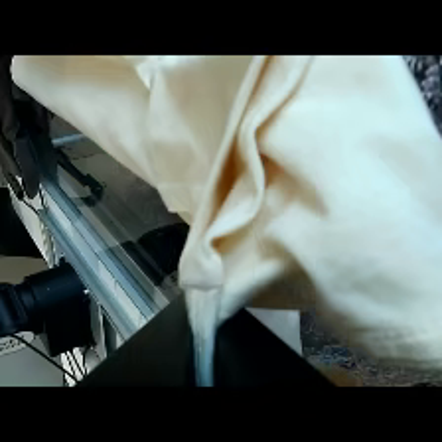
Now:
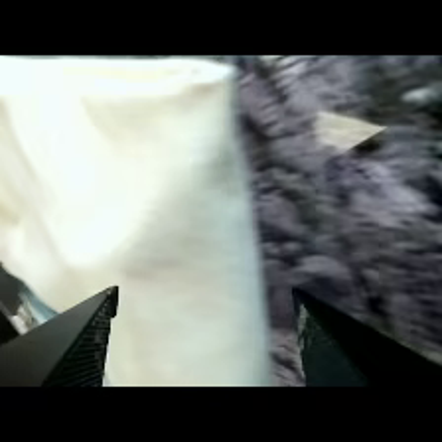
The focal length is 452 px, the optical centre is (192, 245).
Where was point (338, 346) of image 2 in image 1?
on the gripper
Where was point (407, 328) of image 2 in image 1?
on the gripper
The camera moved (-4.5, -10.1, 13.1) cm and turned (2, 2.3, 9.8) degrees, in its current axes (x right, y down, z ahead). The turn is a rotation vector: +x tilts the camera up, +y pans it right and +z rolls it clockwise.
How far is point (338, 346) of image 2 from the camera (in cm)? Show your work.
In image 1: it moves with the camera, so can't triangulate
Depth by eye ≈ 11.0 cm
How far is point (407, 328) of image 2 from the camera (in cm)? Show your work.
In image 1: it moves with the camera, so can't triangulate
Depth by eye ≈ 11.2 cm
